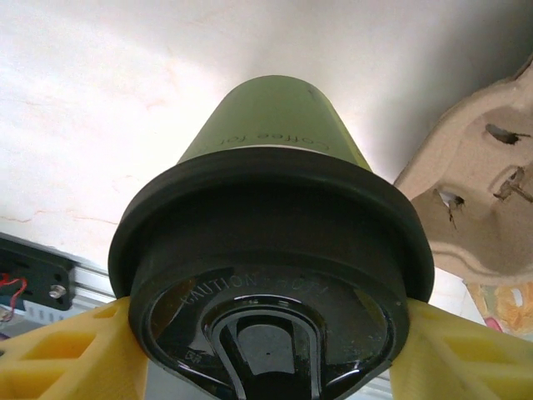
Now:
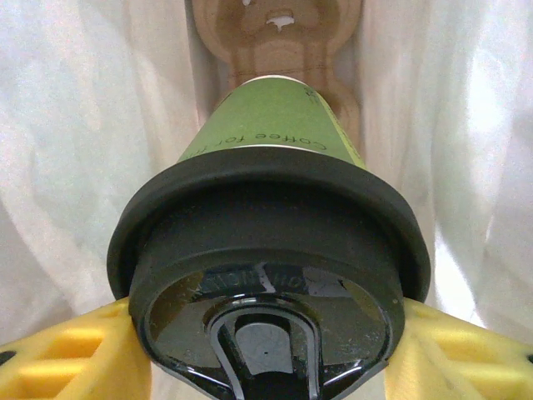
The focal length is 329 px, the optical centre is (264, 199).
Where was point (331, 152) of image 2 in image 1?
moved
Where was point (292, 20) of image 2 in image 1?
out of view
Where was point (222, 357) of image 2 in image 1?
moved
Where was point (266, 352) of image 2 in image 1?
moved
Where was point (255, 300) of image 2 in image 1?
moved
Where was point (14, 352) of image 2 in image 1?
on the gripper
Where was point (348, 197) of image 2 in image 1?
on the gripper
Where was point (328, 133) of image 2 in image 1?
moved
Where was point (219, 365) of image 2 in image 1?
moved
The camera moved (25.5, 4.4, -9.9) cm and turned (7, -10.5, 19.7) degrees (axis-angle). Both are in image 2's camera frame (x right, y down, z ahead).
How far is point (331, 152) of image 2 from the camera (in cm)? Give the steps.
Match in image 1: it moved, so can't triangulate
Depth ≈ 8.5 cm
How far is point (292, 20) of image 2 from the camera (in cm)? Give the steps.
Match in image 1: out of view, so can't triangulate
Depth ≈ 24.3 cm
